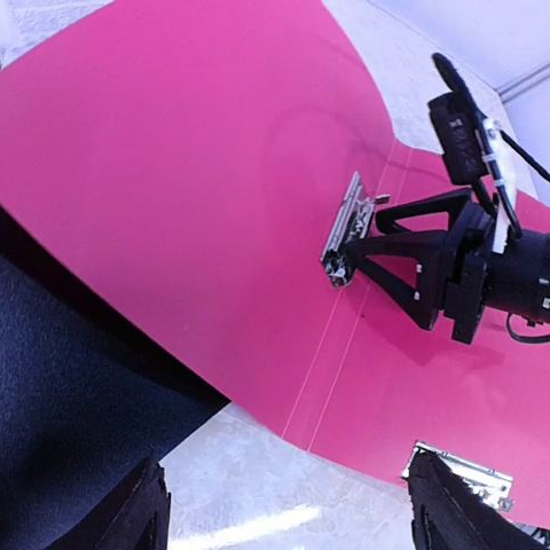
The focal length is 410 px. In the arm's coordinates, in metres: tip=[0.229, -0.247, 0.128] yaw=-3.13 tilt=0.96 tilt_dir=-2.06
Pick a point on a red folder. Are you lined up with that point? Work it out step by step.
Red folder: at (179, 146)
Going straight down, the gripper lands at: (158, 445)
Gap right in the image ≈ -0.015 m, ignoring height (the point only appears right of the landing spot because of the viewpoint)
Gap up in the image ≈ 0.136 m
Image right, in the arm's axes = (cos(yaw), sin(yaw)) = (cos(-3.13), sin(-3.13)) = (-1.000, -0.012)
Image up, in the arm's axes = (-sin(yaw), cos(yaw)) = (0.012, -1.000)
Move = gap right * image right + gap up * image up = -0.015 * (-1.000, -0.012) + 0.136 * (0.012, -1.000) = (0.017, -0.136) m
Goal = tip + move = (0.229, -0.247) + (0.017, -0.136) = (0.246, -0.383) m
Distance to move = sqrt(0.017^2 + (-0.136)^2) = 0.137 m
Lined up (within 0.02 m)? 0.137 >= 0.02, so no
